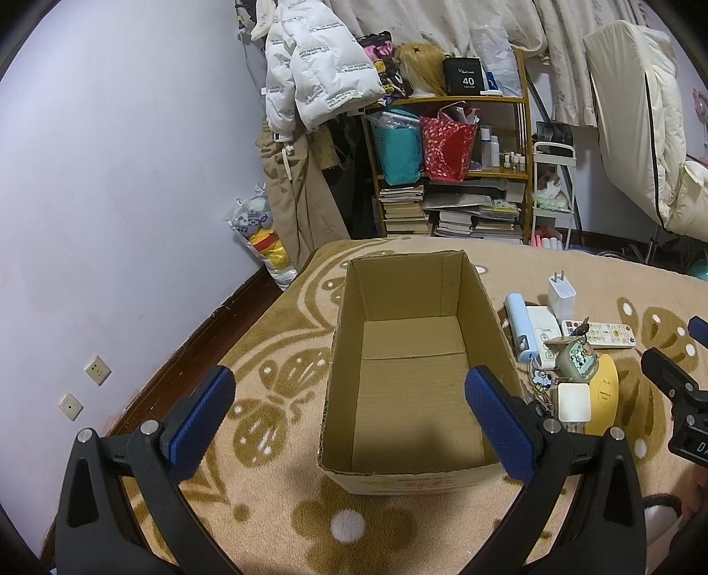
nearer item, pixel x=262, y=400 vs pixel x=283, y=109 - pixel x=262, y=400
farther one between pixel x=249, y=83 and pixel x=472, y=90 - pixel x=249, y=83
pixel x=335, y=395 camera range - 8 inches
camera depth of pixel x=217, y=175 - 41 inches
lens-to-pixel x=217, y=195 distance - 42 inches
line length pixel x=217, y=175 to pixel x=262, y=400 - 43 inches
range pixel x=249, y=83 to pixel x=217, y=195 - 26 inches
